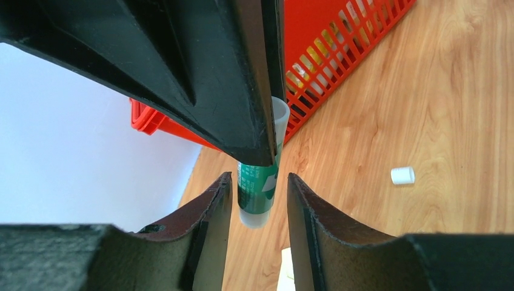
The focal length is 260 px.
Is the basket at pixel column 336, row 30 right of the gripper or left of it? Right
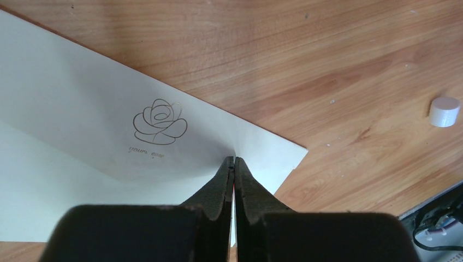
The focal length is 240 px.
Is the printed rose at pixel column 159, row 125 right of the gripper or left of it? Left
